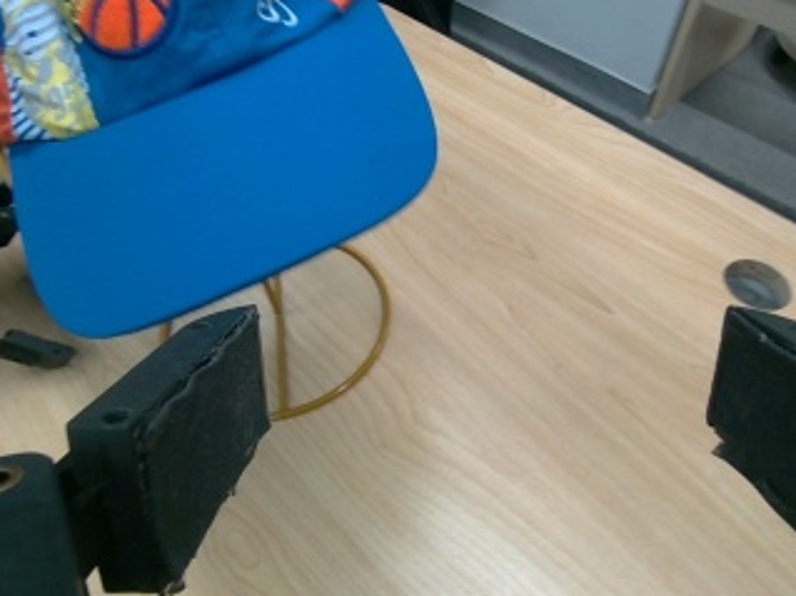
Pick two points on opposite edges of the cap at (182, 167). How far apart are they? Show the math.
Real size ≈ 15.0 cm
Endpoints: (13, 167), (432, 167)
Size in pixels = 432 − 13 = 419 px
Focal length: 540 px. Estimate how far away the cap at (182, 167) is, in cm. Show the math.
Distance = focal length × real size ÷ size in pixels = 540 × 15.0 ÷ 419 = 19.3 cm
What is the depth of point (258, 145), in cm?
18.7
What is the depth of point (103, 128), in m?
0.19
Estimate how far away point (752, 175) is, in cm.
143.5
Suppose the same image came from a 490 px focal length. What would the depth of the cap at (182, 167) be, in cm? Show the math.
Distance = focal length × real size ÷ size in pixels = 490 × 15.0 ÷ 419 = 17.5 cm
